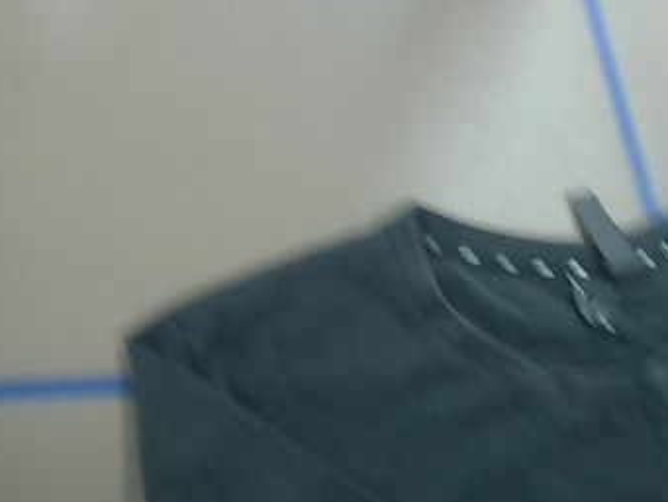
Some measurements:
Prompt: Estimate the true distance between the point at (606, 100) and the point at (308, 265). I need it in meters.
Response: About 0.219 meters.

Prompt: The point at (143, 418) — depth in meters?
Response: About 0.416 meters.

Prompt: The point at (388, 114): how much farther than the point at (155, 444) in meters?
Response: About 0.109 meters.

